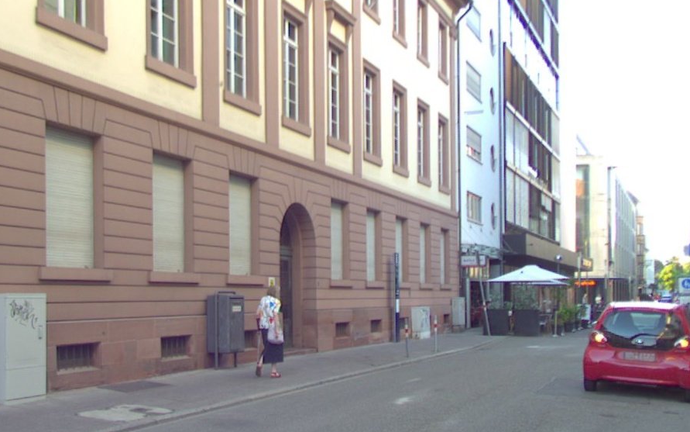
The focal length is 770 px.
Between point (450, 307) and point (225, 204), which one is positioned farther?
point (450, 307)

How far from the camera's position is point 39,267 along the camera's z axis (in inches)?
428

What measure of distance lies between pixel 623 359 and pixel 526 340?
15700mm

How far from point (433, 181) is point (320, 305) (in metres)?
11.6

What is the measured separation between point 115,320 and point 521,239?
104 feet

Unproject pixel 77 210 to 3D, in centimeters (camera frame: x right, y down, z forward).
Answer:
(-431, -11, 1206)

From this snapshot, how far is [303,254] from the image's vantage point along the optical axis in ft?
66.5

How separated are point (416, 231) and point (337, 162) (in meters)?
7.25

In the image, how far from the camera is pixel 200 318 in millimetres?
14771

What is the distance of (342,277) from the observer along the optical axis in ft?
73.0

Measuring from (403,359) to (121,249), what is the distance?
9052mm

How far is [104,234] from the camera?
487 inches

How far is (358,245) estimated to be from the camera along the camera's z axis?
22.9 m

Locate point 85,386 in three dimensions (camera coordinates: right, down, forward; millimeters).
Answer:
(-4057, 2572, 11526)

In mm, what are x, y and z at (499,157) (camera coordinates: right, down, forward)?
(7842, -2833, 41995)

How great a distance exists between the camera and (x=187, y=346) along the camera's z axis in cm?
1448

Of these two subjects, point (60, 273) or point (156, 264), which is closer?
point (60, 273)

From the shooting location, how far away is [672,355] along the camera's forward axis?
12333 millimetres

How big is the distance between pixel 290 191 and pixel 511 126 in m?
27.8

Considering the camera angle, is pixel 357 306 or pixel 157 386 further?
pixel 357 306

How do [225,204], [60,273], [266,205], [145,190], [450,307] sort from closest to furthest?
1. [60,273]
2. [145,190]
3. [225,204]
4. [266,205]
5. [450,307]

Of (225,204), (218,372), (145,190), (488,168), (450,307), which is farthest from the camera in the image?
(488,168)

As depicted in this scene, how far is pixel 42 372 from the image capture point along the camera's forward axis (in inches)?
404
